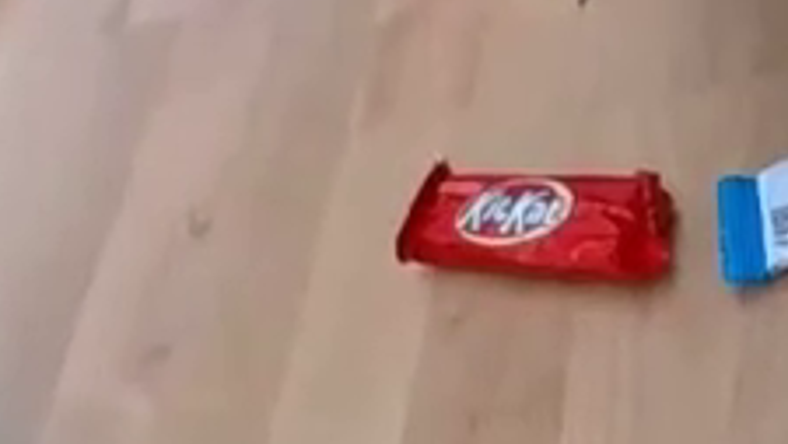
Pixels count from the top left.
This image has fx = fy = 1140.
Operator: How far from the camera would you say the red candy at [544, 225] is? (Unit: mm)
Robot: It's 323 mm away.
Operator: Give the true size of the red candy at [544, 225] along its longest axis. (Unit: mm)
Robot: My estimate is 80 mm.
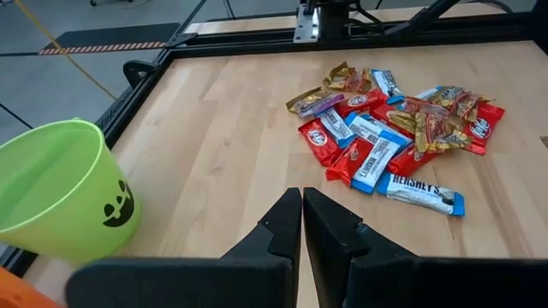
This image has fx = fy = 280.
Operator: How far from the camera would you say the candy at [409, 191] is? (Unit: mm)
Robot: It's 320 mm away.
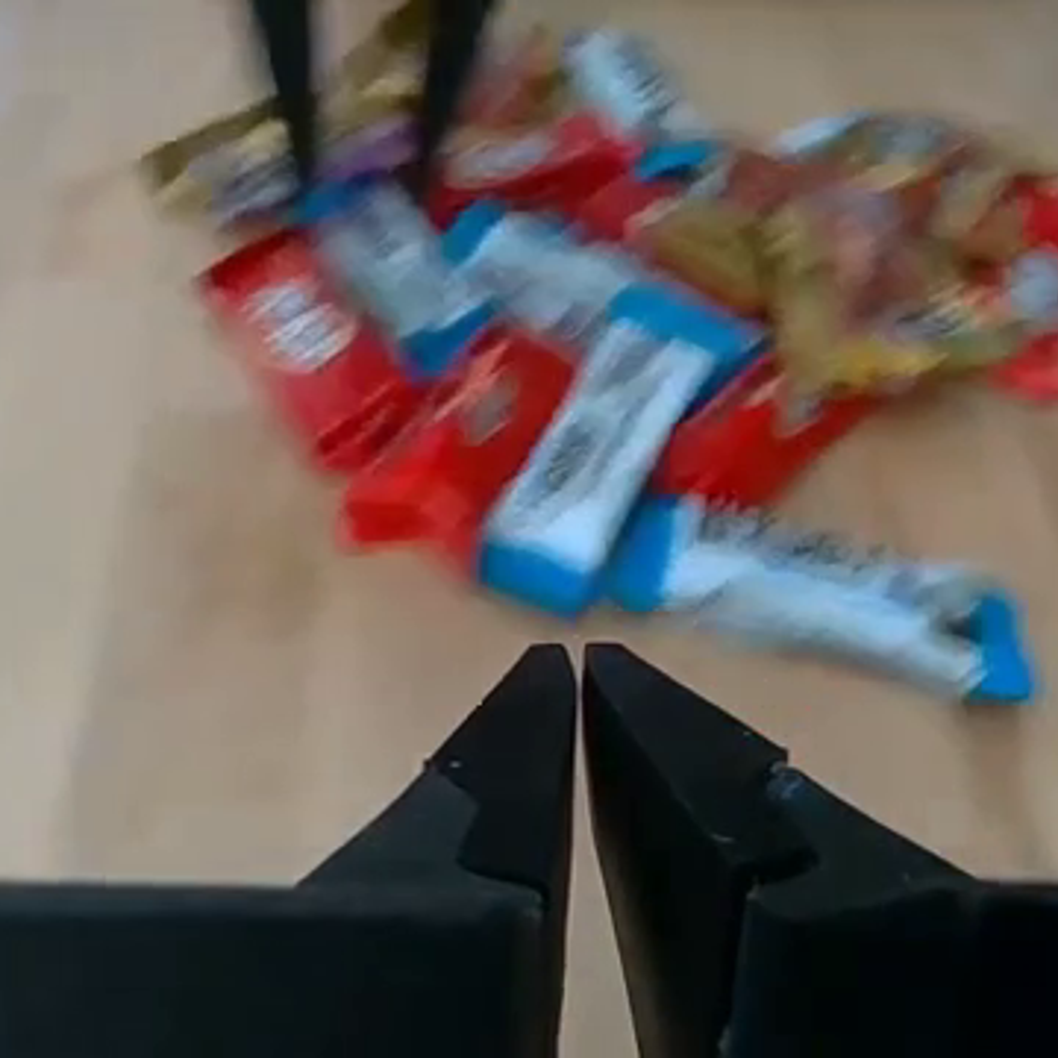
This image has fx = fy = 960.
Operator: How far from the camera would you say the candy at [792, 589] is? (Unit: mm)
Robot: It's 209 mm away.
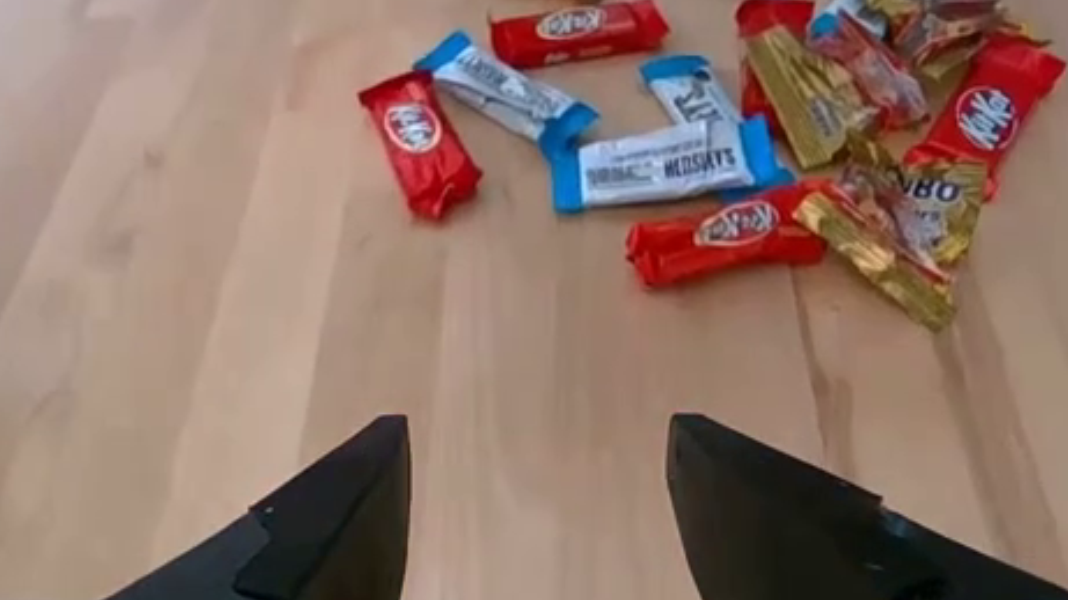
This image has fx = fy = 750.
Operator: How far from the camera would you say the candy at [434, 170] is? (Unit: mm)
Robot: It's 326 mm away.
